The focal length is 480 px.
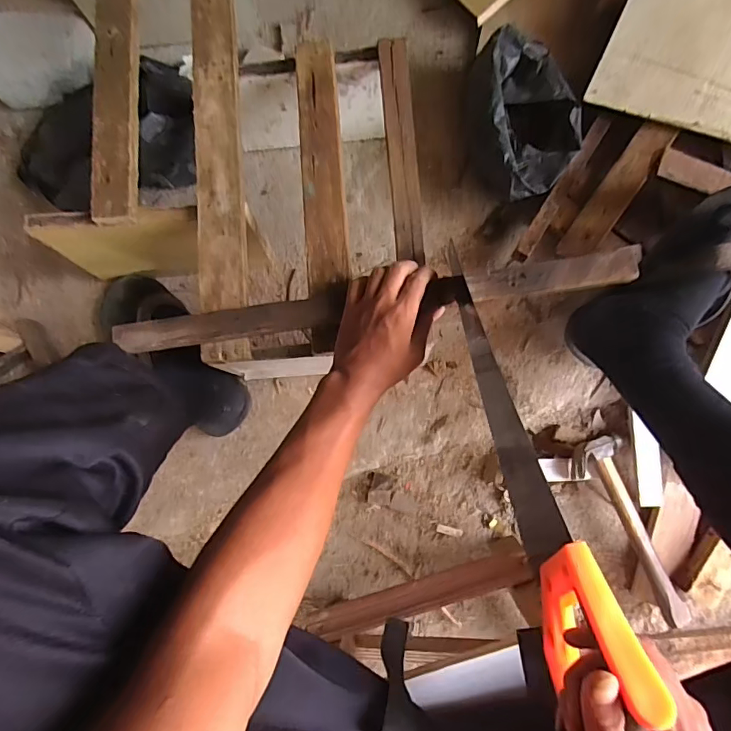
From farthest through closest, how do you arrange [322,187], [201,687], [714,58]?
[714,58] → [322,187] → [201,687]

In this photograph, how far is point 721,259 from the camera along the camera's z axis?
531 millimetres

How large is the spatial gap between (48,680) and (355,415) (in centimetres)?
26.1

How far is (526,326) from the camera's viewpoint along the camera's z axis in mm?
675

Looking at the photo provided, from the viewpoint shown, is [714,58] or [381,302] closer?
[381,302]

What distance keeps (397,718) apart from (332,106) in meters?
0.588

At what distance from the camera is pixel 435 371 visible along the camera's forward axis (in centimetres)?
66.9

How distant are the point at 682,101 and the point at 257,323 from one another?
0.606 metres

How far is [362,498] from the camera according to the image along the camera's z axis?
692mm

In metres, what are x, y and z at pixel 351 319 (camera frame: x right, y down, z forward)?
(-0.013, -0.045, 0.475)

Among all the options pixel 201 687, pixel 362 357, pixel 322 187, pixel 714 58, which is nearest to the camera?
pixel 201 687

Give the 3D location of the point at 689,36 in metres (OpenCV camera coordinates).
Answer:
(0.416, -0.423, 0.617)

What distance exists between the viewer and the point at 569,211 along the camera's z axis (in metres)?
0.671

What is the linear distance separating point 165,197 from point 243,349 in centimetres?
36.7

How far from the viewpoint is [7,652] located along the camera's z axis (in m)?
0.215

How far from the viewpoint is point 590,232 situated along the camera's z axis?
25.26 inches

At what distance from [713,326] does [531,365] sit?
0.225 m

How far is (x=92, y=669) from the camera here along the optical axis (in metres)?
0.247

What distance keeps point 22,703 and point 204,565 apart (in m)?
0.100

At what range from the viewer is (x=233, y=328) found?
50.3 cm

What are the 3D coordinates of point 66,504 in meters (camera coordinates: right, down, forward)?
(-0.171, 0.080, 0.275)

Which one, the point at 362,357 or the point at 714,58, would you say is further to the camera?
the point at 714,58

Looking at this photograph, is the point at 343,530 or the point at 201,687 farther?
the point at 343,530
